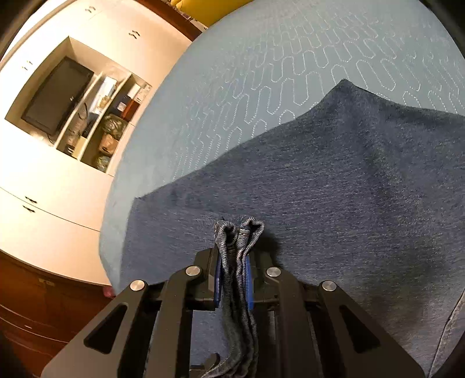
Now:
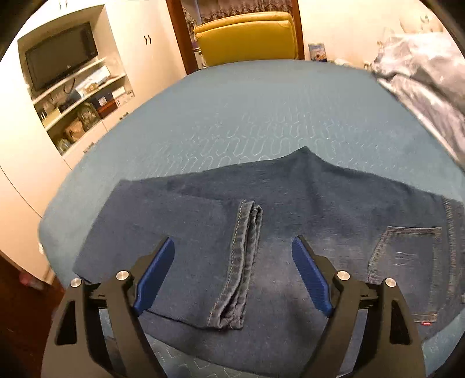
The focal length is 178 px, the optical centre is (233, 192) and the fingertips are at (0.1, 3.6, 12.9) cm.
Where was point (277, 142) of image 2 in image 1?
[301, 82]
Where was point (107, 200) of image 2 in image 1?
[127, 225]
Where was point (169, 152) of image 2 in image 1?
[177, 144]
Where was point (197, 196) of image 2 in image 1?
[198, 209]
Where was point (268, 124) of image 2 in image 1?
[282, 61]
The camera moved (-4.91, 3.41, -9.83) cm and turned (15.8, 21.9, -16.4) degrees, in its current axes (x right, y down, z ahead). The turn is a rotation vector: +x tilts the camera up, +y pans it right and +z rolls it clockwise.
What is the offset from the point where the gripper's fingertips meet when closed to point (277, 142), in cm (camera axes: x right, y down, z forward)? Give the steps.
In image 1: (301, 82)
Lens distortion: too large to triangulate
Depth: about 27.0 cm
Right of the camera: about 6.9 cm
Down from the camera: about -7.8 cm
From the fingertips = (right, down, depth) - fingertips = (6.9, -7.8, 27.0) - (0.1, 3.6, 12.9) = (6.8, -11.4, 14.1) cm
Would the fingertips close on that exact spot? no
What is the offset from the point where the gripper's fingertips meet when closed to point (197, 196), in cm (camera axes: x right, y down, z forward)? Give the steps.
In image 1: (198, 209)
Lens distortion: small
Without the rotation = (198, 209) rotated by (-15.8, -21.9, 16.4) degrees = (100, 244)
Shift in x = 100 - 197 = -97 px
Pixels from centre = 100 - 233 = -133 px
Depth = (focal length * move right - pixels from centre * move ahead) / shift = (178 * (-4.91) - (-133) * (-9.83)) / (-97) = (-873.98 - 1307.39) / (-97) = -2181.37 / (-97) = 22.5 cm
Right of the camera: about -4.7 cm
Down from the camera: about 0.6 cm
From the fingertips = (right, down, depth) - fingertips = (-4.7, 0.6, 22.5) - (0.1, 3.6, 12.9) = (-4.8, -3.0, 9.6) cm
Would the fingertips close on that exact spot? no
